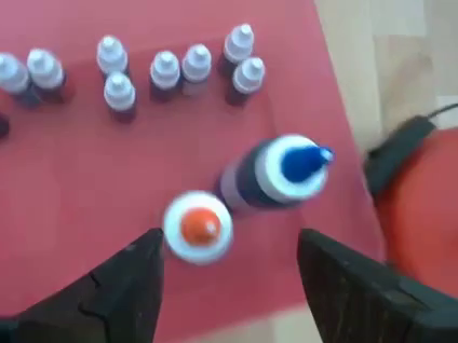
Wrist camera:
Query: To make space for a caption beside the orange-tipped bottle @ (x=198, y=228), away from the blue-tipped bottle @ (x=278, y=172), should the image be padded on the right or left edge?
Result: left
Query: If the photo is rotated 180 degrees, on which side of the blue-tipped bottle @ (x=278, y=172) does the orange-tipped bottle @ (x=198, y=228) appear, left or right?
Result: right
